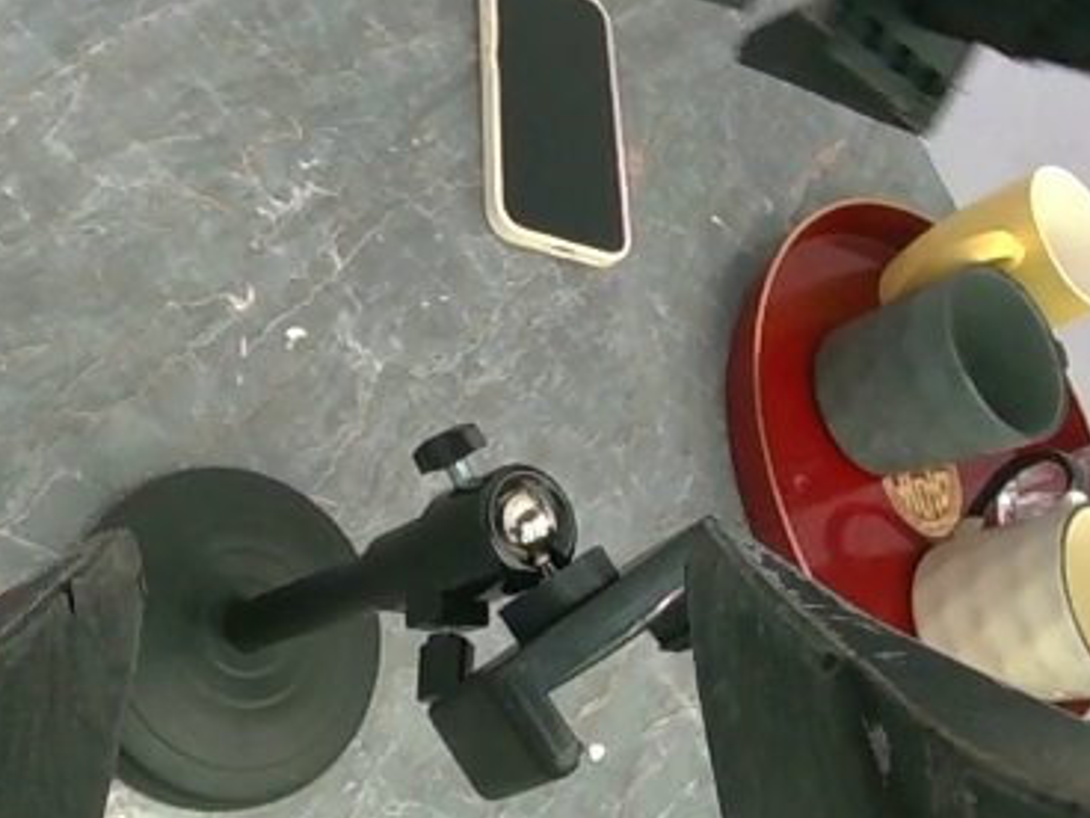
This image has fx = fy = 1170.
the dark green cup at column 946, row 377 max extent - 4.6 inches
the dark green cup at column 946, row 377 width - 3.2 inches
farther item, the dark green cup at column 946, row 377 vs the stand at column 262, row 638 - the dark green cup
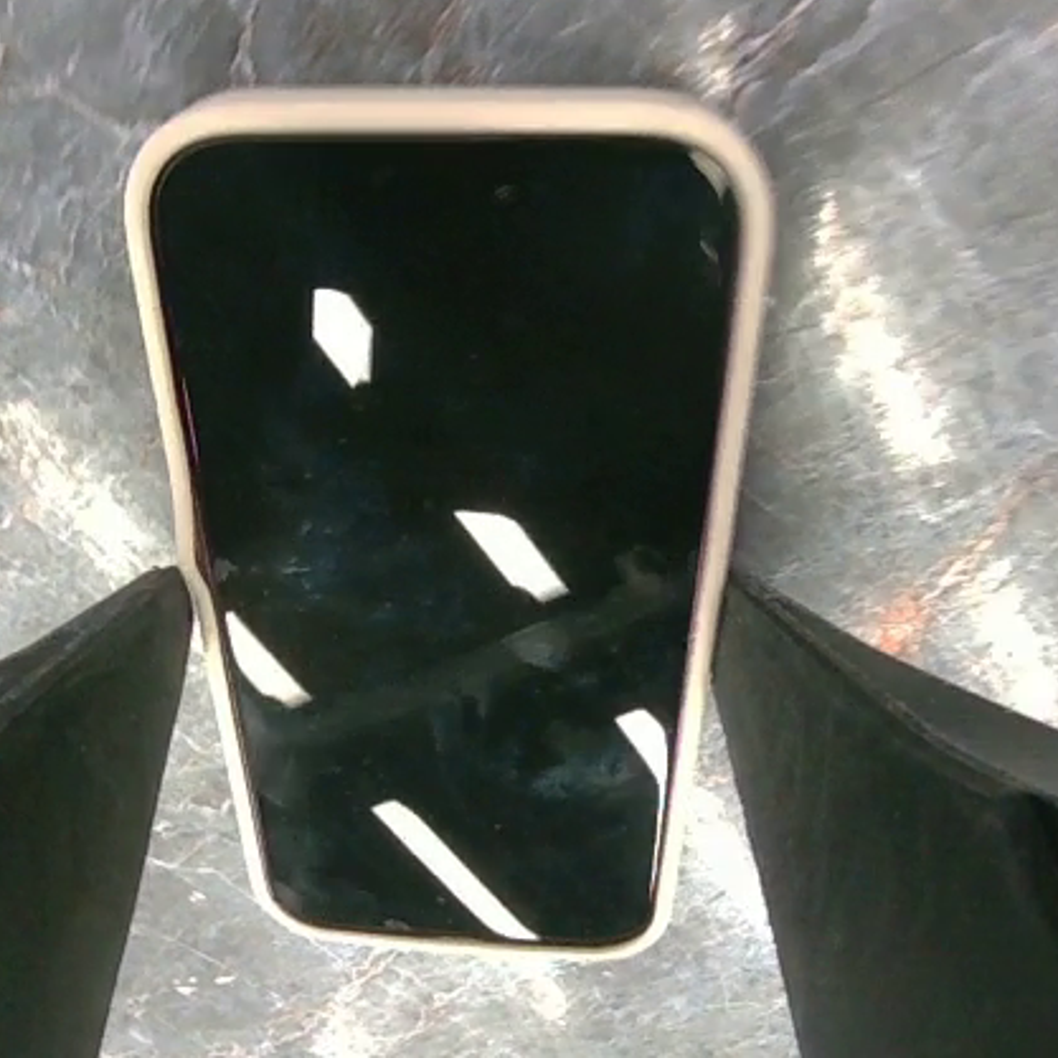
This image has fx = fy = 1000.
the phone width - 3.0 inches
